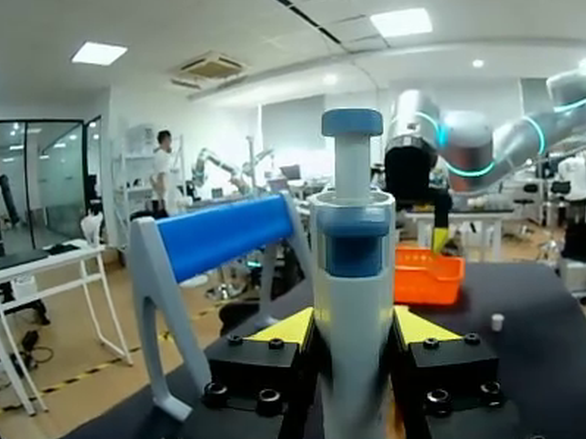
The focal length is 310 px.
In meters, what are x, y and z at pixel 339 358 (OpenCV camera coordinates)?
(0.013, 0.045, 0.092)

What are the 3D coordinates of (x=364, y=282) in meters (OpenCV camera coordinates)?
(0.020, 0.019, 0.088)

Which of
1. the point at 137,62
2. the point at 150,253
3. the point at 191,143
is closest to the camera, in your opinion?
the point at 150,253

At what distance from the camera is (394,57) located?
3.660 meters

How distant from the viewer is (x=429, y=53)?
11.127 feet

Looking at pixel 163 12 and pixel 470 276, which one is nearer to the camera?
pixel 470 276

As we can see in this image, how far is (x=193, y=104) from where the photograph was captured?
539.9cm

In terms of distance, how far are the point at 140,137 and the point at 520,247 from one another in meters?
5.481

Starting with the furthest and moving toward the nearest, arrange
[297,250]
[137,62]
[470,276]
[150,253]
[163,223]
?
[137,62] > [470,276] > [297,250] > [163,223] > [150,253]

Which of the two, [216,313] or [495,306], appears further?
[216,313]

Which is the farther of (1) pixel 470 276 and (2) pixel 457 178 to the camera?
(1) pixel 470 276

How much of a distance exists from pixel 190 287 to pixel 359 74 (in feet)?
12.684

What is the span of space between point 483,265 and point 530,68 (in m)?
4.669

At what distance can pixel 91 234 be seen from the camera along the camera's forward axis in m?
1.481

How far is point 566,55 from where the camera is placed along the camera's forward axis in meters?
2.509

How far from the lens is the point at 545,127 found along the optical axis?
518 mm

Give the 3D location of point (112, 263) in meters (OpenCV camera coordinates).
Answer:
(-2.496, 0.633, 3.732)

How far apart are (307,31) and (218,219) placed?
3409 millimetres

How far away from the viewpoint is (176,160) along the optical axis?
5.056m

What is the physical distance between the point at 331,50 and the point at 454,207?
294.7cm

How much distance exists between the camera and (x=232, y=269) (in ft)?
10.851

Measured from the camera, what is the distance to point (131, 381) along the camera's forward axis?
1.459 meters

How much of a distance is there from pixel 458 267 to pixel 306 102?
5878 mm
